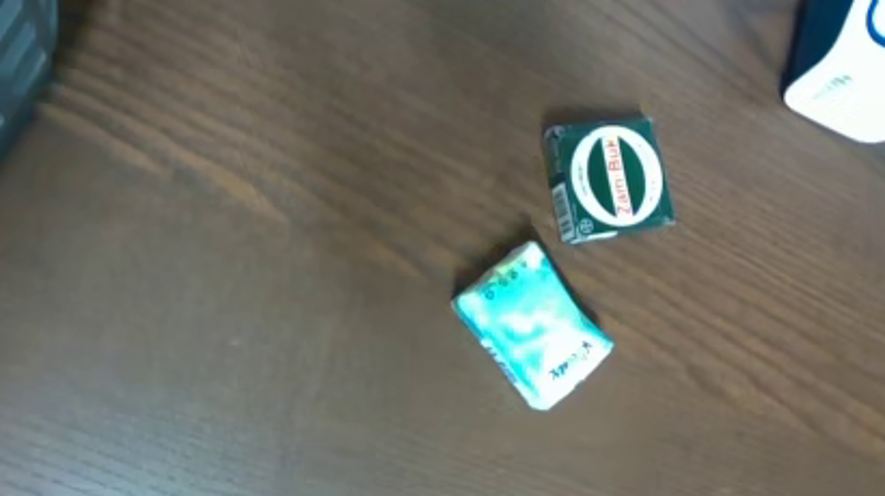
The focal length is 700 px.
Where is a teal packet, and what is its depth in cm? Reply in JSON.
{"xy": [525, 320], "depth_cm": 36.0}
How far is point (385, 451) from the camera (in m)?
0.363
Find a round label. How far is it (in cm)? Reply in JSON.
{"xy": [616, 167], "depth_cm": 39.2}
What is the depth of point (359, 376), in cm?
36.3
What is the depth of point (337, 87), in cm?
37.1
